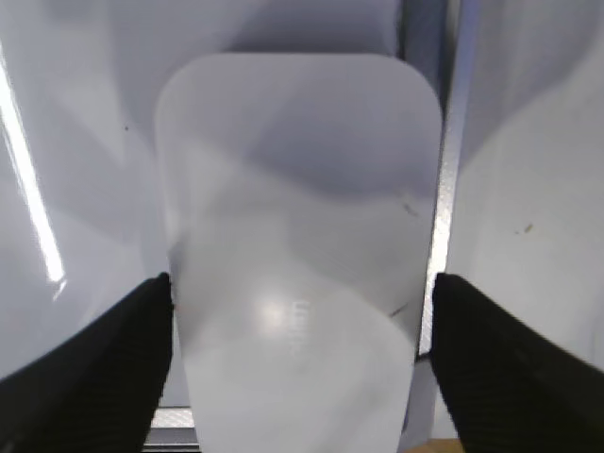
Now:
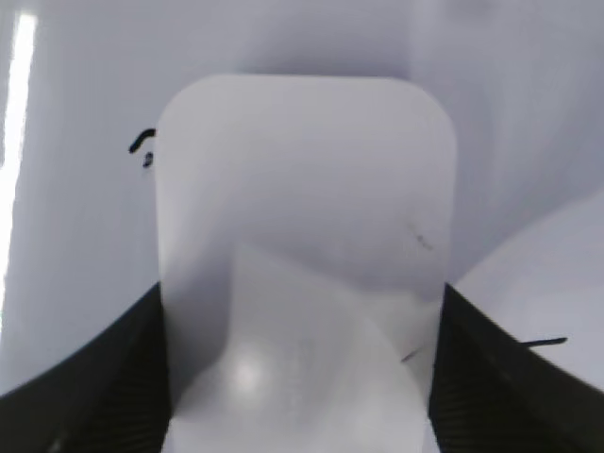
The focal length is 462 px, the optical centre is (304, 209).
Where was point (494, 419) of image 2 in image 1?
on the gripper
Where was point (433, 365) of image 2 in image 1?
moved
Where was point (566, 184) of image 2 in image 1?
out of view
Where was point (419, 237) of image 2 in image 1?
moved
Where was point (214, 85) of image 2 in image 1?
moved
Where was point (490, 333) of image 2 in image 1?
on the gripper
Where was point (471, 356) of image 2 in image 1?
on the gripper
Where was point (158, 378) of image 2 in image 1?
on the gripper
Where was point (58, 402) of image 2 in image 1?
on the gripper
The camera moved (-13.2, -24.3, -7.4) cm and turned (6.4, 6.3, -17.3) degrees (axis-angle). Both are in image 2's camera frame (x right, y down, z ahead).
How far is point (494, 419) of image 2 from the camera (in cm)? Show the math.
Match in image 1: it moves with the camera, so can't triangulate
Estimated depth ≈ 7.8 cm
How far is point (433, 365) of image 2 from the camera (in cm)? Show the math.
Match in image 1: it moved, so can't triangulate
Estimated depth ≈ 10.3 cm
